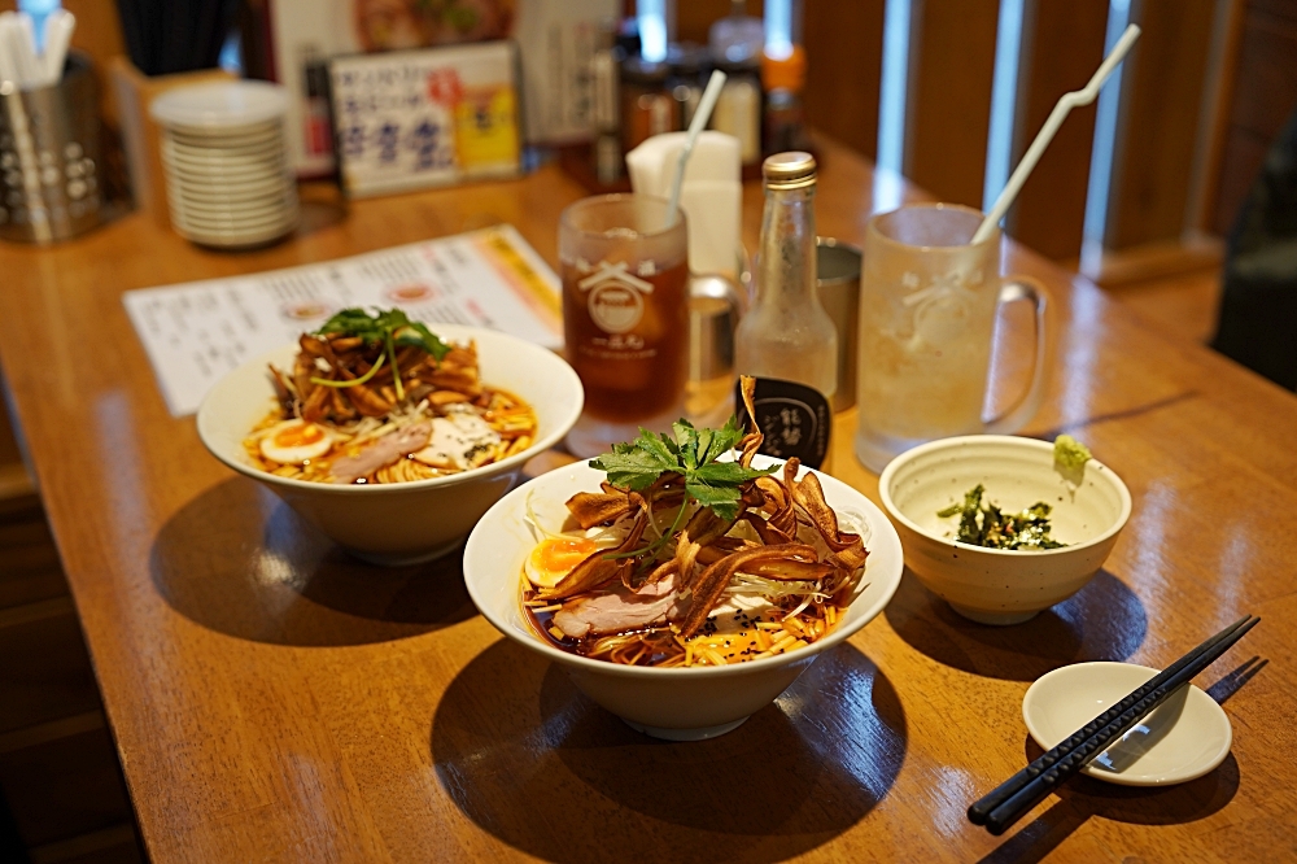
Measured from the camera, the closer of point x=1293, y=677 and the paper menu is point x=1293, y=677.
The camera sees the white ramen bowl @ x=663, y=686 at a depth of 87 cm.
distance from the white ramen bowl @ x=663, y=686 to the paper menu @ x=324, y=288 is roughly 64 cm
The distance from the camera to point x=909, y=641 is 100 cm.
